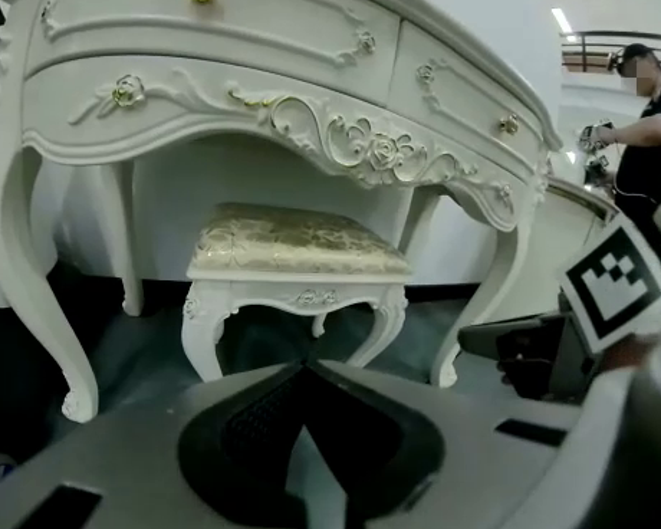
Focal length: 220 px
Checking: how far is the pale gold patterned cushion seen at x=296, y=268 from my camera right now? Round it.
27 cm.

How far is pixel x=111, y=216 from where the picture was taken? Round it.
37 cm.

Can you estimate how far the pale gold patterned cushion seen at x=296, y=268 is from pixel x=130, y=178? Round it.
51 cm.

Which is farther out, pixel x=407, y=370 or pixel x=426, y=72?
Pixel x=407, y=370.

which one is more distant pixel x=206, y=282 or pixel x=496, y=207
Pixel x=496, y=207.

